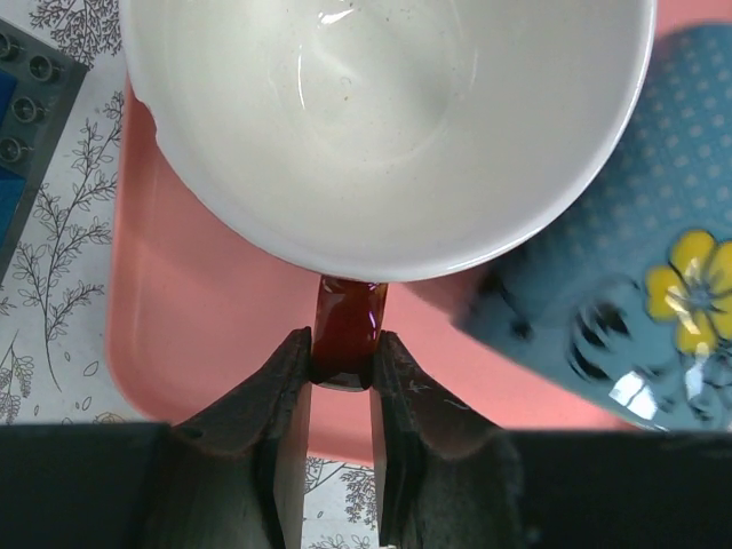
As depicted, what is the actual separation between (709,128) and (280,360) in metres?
0.118

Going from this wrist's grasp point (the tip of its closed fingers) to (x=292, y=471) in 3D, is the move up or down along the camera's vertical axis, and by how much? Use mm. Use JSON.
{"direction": "down", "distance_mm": 19}

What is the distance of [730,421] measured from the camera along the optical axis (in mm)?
121

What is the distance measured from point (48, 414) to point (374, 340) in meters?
0.169

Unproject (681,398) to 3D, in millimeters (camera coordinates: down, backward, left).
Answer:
(29, -117, -74)

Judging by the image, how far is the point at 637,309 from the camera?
0.118 metres

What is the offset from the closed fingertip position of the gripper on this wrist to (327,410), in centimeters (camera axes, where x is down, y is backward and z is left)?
(3.6, -5.6, 1.0)

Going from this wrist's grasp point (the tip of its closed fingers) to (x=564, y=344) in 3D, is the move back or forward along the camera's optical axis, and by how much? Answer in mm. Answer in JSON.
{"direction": "back", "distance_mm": 22}

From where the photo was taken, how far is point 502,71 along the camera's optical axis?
0.126m

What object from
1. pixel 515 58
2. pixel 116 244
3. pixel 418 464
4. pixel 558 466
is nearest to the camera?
pixel 558 466

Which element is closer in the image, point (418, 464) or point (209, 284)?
point (418, 464)

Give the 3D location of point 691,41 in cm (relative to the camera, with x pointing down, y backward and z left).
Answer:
(-6.0, -12.8, -8.4)

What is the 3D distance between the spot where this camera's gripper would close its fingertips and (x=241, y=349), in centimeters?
7.0

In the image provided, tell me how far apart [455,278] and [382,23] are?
98 mm

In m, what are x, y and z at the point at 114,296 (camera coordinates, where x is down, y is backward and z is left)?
(0.009, -0.191, 0.099)

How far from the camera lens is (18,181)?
177 millimetres

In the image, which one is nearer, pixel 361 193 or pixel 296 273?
pixel 361 193

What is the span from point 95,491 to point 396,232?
0.302 feet

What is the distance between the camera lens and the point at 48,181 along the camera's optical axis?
190 mm

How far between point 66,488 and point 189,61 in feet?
0.352

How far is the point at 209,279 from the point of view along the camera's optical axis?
0.640 feet

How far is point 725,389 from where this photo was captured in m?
0.117

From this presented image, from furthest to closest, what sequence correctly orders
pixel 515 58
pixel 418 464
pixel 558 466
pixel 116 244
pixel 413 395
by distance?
pixel 116 244
pixel 515 58
pixel 413 395
pixel 418 464
pixel 558 466

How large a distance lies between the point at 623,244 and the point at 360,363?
0.235 feet

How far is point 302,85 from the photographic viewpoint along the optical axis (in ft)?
0.448

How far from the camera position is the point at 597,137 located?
0.105 meters
